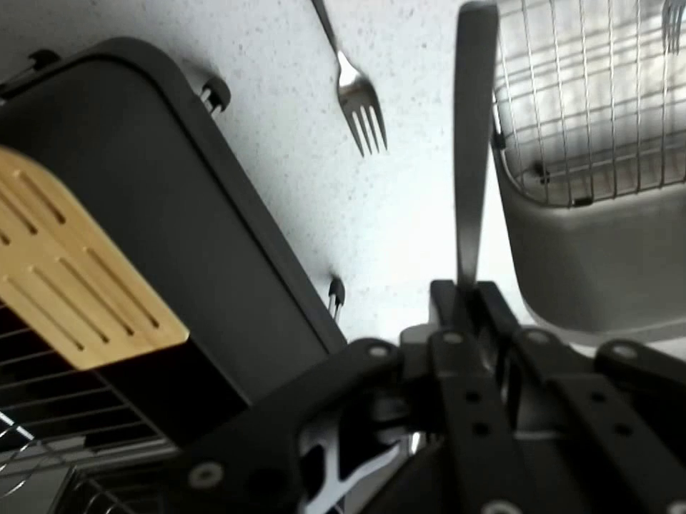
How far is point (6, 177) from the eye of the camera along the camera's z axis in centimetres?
18.9

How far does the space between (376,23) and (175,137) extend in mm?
145

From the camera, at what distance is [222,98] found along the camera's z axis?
0.344 metres

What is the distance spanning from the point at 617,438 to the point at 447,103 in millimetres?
305

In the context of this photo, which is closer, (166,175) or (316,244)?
(166,175)

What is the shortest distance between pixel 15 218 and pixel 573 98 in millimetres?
560

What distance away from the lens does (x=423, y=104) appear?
35.9cm

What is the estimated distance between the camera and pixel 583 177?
25.18 inches

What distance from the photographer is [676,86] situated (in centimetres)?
56.4

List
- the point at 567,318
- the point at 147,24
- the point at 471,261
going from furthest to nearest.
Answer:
the point at 567,318, the point at 147,24, the point at 471,261

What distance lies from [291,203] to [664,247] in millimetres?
428

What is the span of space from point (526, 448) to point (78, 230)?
0.178 m

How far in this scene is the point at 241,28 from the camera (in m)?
0.335

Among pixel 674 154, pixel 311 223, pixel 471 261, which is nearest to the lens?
pixel 471 261

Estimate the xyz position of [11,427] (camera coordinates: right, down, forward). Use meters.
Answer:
(-0.296, 0.153, 0.482)

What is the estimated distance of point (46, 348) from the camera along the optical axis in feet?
1.330

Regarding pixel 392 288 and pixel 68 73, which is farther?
pixel 392 288

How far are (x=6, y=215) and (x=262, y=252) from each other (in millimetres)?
157

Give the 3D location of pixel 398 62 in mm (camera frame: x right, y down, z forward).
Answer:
(36, -127, 341)

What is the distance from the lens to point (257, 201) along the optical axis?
351 mm

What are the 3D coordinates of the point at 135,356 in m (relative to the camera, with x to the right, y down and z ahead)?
(-0.100, 0.048, 0.258)

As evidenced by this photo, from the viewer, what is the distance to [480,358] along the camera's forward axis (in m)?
0.120

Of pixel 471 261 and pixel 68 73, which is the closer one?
pixel 471 261
